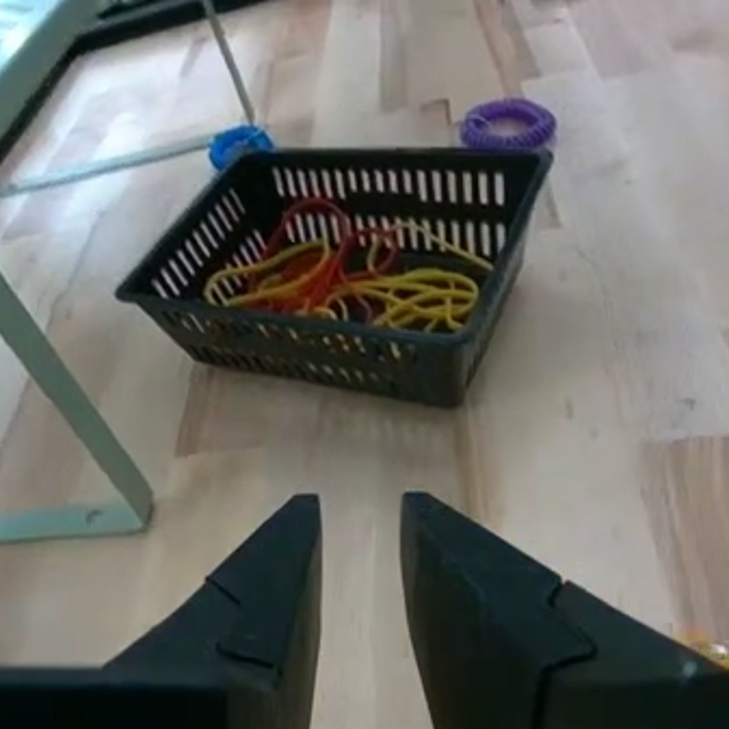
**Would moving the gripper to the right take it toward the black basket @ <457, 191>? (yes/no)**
Yes.

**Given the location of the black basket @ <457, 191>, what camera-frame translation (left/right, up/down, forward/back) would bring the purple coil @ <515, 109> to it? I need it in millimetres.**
56 left, then 76 down, then 97 back

